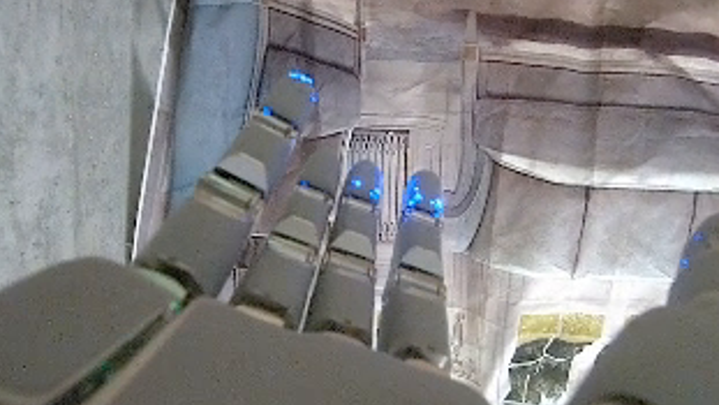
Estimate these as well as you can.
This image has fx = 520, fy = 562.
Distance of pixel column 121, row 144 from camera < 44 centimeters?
no
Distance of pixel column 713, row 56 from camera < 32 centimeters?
no
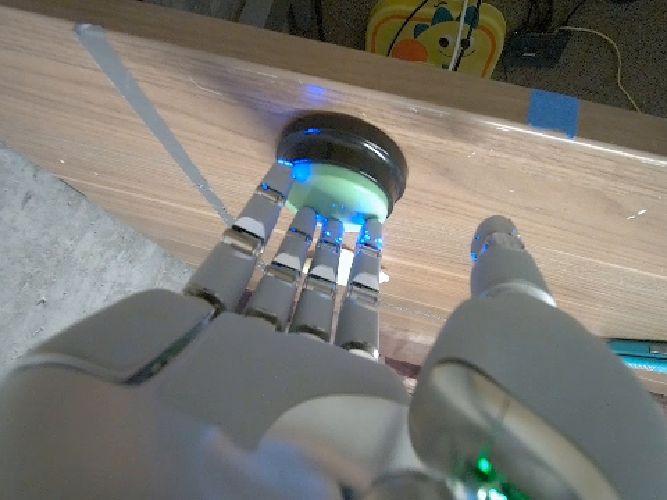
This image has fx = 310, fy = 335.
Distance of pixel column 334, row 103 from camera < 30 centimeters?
yes
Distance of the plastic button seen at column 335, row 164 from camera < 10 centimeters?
no
